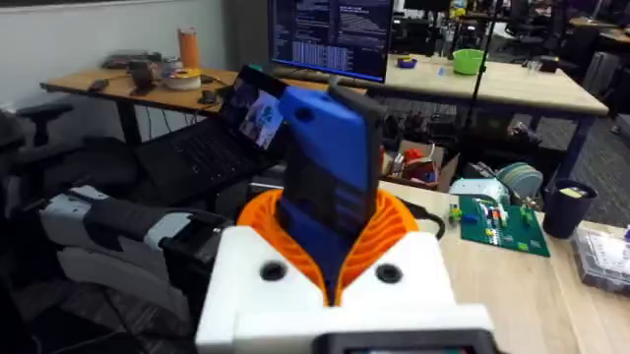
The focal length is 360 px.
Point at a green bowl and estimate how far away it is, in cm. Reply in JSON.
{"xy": [467, 57], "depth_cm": 263.4}
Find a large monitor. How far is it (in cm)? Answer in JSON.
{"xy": [329, 33], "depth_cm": 158.8}
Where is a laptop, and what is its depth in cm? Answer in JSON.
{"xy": [221, 150], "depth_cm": 99.7}
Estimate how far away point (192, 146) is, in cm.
104.4
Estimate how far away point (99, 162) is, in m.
1.899
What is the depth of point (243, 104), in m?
1.047
